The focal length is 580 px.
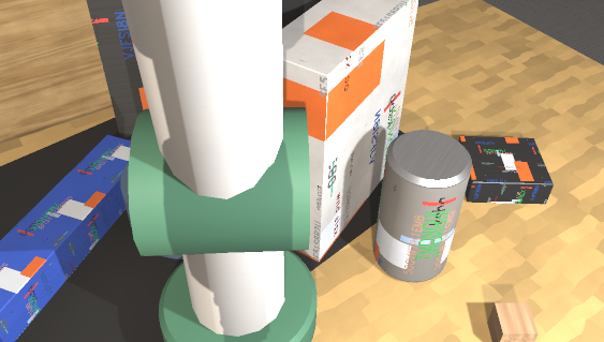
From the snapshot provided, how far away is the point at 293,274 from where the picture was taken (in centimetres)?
46.2

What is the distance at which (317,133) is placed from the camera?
41.8cm

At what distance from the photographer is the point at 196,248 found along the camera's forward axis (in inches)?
13.51

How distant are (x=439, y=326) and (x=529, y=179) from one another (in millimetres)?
182

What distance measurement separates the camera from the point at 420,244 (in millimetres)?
461

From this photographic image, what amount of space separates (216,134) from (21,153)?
1.359 feet

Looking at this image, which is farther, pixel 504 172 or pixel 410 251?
pixel 504 172

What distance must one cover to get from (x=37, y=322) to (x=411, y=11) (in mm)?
387

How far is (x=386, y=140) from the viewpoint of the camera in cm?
55.4

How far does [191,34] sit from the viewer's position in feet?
0.771

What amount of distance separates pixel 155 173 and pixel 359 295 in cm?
23.7

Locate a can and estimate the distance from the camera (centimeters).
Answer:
[420, 204], 43.0 centimeters

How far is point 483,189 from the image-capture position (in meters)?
0.555

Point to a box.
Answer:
(41, 250)

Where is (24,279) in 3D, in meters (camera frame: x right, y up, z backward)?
(-0.206, -0.080, -0.456)

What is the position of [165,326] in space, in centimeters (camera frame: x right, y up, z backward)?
(-9.7, -11.1, -43.1)

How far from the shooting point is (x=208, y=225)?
32.9 centimetres
